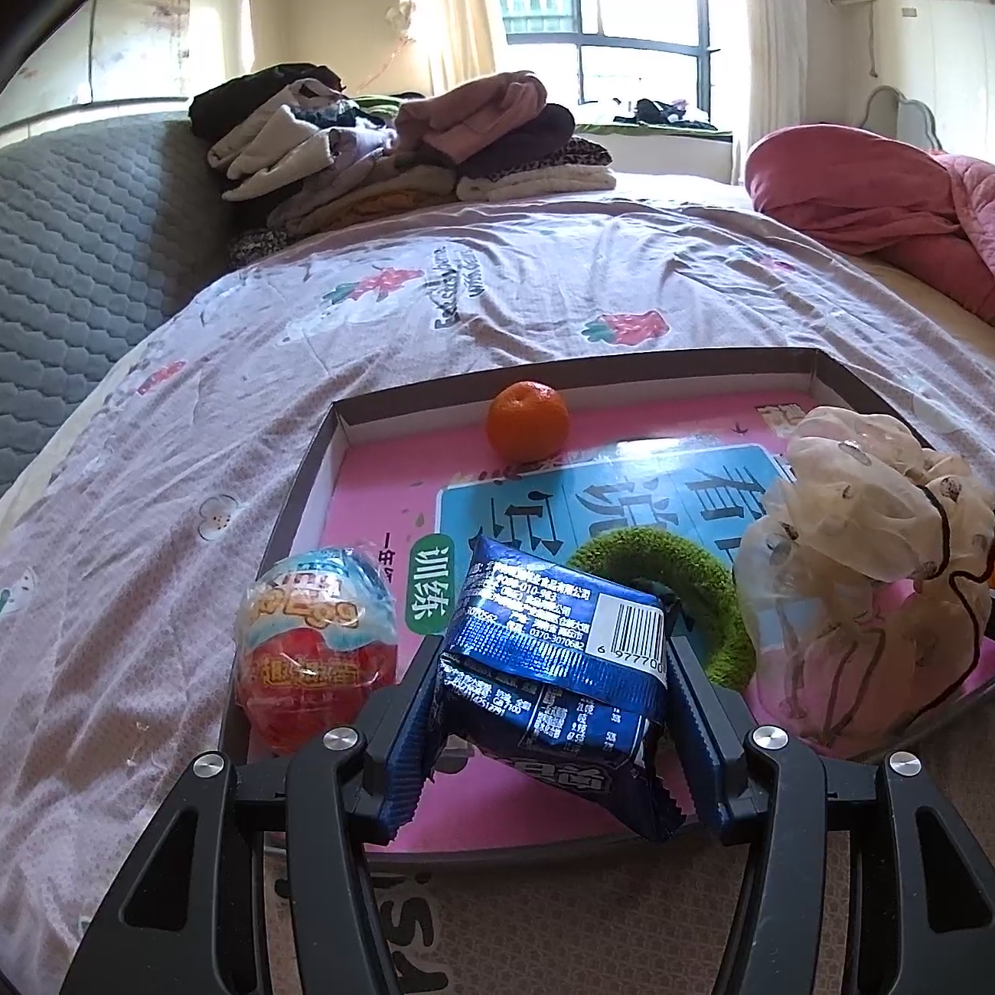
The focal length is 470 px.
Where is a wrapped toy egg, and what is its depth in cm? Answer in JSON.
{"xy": [314, 644], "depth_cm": 11.1}
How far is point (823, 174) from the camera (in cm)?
52.4
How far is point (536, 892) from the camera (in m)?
0.103
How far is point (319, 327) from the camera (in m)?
0.378
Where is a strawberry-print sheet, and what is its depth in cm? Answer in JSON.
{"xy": [491, 291], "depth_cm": 39.7}
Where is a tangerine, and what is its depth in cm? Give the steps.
Location: (529, 421)
Endpoints: (487, 437), (568, 410)
Size in the image = √((568 − 487)² + (437 − 410)²) = 85 px
Real size ≈ 4.1 cm
Depth = focal length × real size ÷ size in the image = 470 × 4.1 ÷ 85 = 22.7 cm
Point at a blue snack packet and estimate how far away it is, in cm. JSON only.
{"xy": [560, 634], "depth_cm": 10.5}
